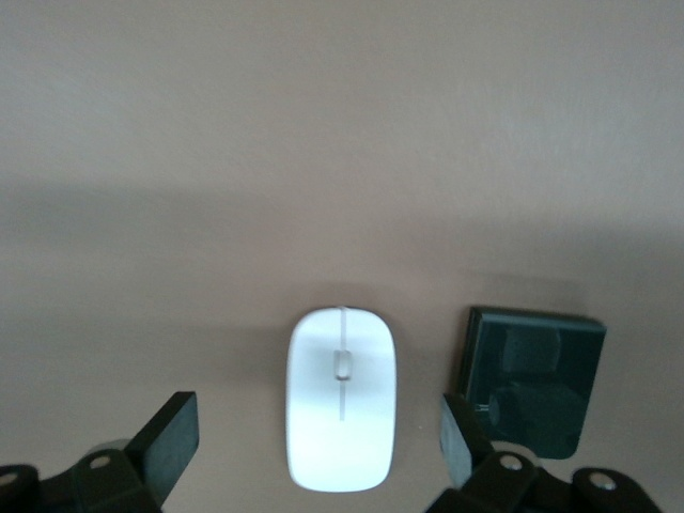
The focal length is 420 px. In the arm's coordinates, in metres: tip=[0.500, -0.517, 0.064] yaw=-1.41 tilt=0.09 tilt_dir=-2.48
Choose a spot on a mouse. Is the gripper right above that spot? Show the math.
Mouse: at (340, 408)
Spot straight below the gripper: (321, 370)
Error right in the image ~ 0.009 m
Error up in the image ~ -0.021 m
Image right, in the arm's axes = (cos(yaw), sin(yaw)) = (cos(-1.41), sin(-1.41)) = (0.160, -0.987)
Image up, in the arm's axes = (-sin(yaw), cos(yaw)) = (0.987, 0.160)
Move = error right * image right + error up * image up = 0.009 * (0.160, -0.987) + (-0.021) * (0.987, 0.160) = (-0.019, -0.012) m
Target = tip + move = (0.500, -0.517) + (-0.019, -0.012) = (0.481, -0.529) m
Length of the move = sqrt((-0.019)**2 + (-0.012)**2) = 0.022 m
Lined up (within 0.02 m)? 0.022 >= 0.02, so no
